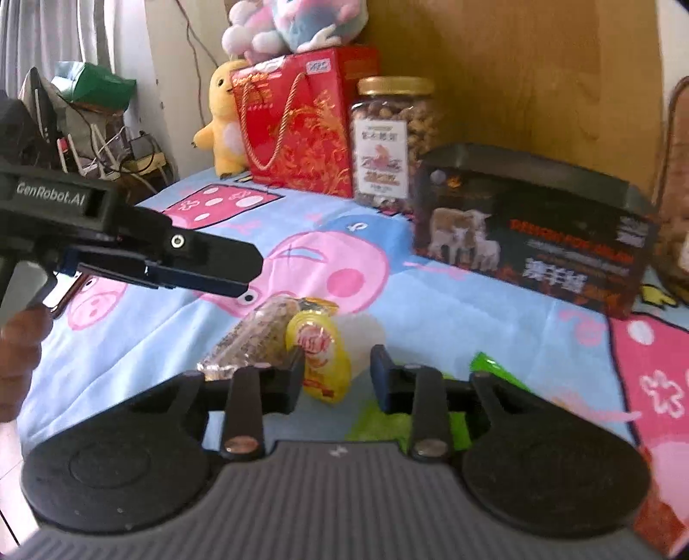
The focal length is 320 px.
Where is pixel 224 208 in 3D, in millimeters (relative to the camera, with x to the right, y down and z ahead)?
(-153, -92, 417)

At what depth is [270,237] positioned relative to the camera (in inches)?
12.83

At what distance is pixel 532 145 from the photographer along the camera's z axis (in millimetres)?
327

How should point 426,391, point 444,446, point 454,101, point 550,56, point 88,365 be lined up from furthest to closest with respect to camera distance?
point 454,101 > point 550,56 > point 88,365 > point 426,391 > point 444,446

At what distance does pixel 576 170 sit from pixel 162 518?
359 mm

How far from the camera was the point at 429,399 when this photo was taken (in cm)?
7.4

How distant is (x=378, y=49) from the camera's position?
1.256 ft

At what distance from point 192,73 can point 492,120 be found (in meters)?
0.679

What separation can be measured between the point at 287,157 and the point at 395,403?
402 mm

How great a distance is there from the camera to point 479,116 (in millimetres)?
354

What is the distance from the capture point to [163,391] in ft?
0.244

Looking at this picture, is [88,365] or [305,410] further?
[88,365]

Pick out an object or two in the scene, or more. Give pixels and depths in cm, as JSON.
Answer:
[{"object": "nut bar", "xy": [254, 336], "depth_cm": 13.8}, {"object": "jelly cup", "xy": [321, 357], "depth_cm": 13.5}, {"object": "black box", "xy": [533, 241], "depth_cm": 19.6}, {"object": "nut jar", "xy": [393, 142], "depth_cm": 31.2}, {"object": "bed sheet", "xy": [430, 309], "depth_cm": 21.1}, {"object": "headboard", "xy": [517, 73], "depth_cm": 28.8}]

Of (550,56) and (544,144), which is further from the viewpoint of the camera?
(544,144)

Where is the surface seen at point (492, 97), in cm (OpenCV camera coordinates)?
(20.0, -22.7, 32.8)

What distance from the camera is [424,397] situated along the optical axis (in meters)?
0.075

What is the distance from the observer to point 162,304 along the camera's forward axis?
0.810 feet

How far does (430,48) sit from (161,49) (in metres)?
0.610
